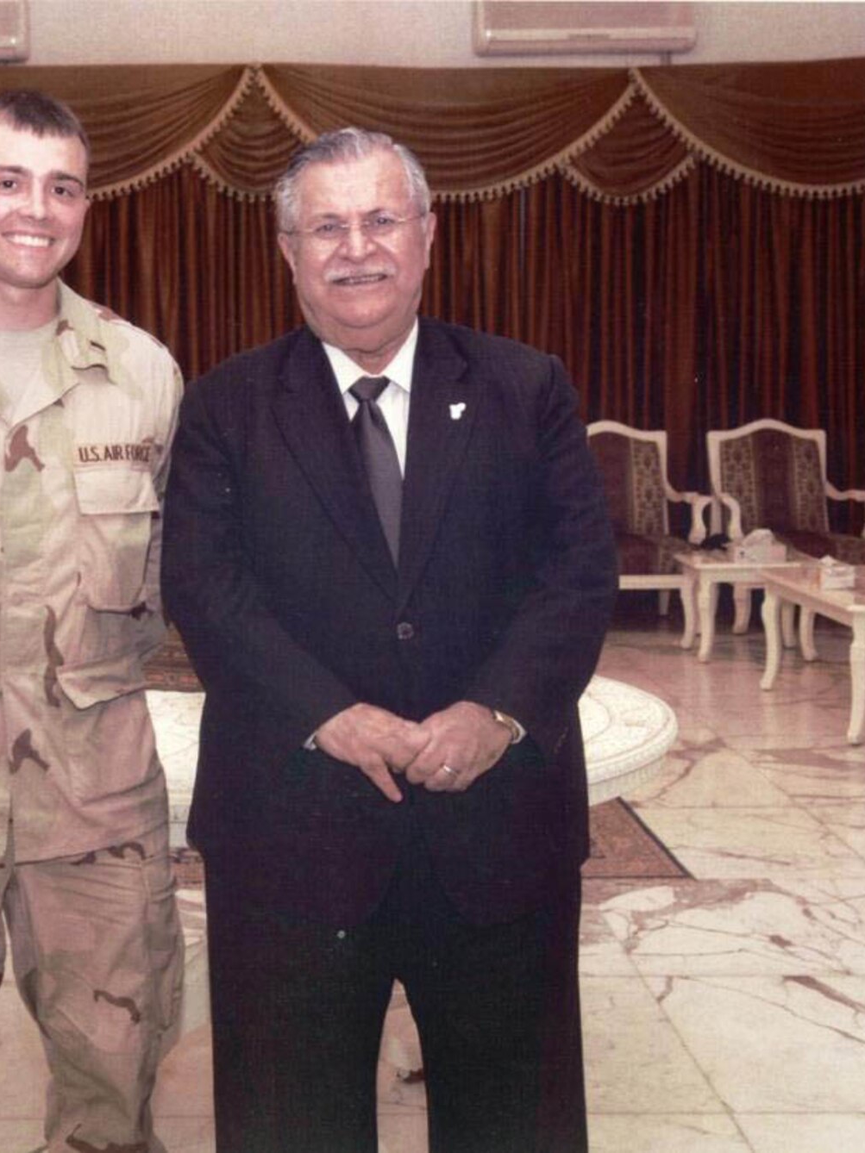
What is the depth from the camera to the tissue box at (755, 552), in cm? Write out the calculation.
Edges: (731, 552), (787, 554)
Actual size across the view ≈ 24.2 cm
Size in pixels = sqrt((787 - 731)^2 + (554 - 552)^2) = 56 px
Focal length ≈ 1560 px
Distance from the camera = focal length * actual size / size in pixels = 1560 * 24.2 / 56 = 674.1 cm
